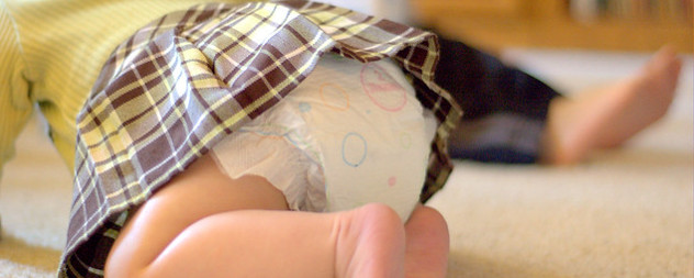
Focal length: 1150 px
the white diaper at (339, 141) observed depth ... 97.2 cm
